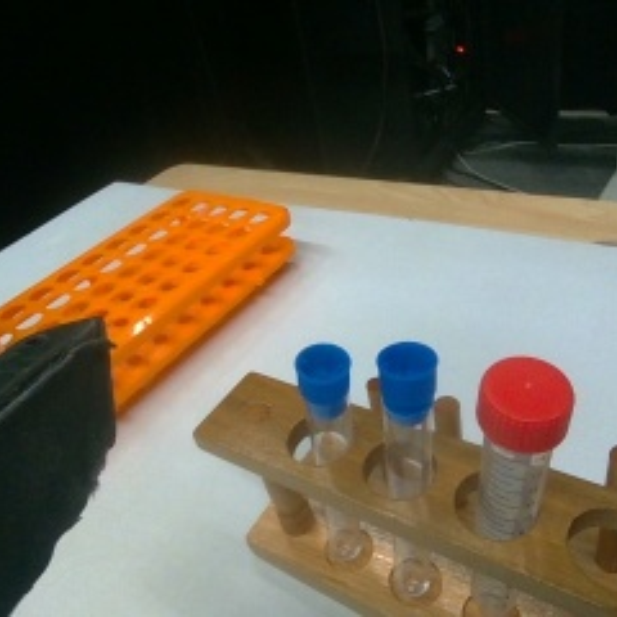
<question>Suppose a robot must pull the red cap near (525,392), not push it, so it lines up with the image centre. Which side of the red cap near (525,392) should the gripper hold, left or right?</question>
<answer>Left</answer>
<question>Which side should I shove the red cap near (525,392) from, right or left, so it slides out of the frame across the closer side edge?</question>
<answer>Left</answer>
